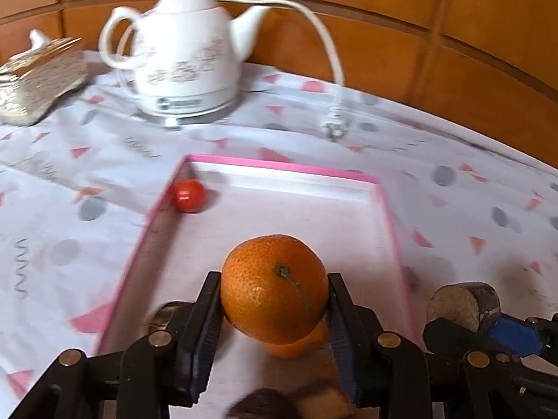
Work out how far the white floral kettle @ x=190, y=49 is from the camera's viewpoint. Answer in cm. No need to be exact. 33 centimetres.
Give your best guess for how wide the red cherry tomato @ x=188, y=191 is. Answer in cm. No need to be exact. 3 centimetres.
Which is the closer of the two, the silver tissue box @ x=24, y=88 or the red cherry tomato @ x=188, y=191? The red cherry tomato.
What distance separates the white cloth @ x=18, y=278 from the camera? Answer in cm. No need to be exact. 19 centimetres.
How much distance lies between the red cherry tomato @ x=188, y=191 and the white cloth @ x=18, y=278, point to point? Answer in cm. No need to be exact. 18 centimetres.
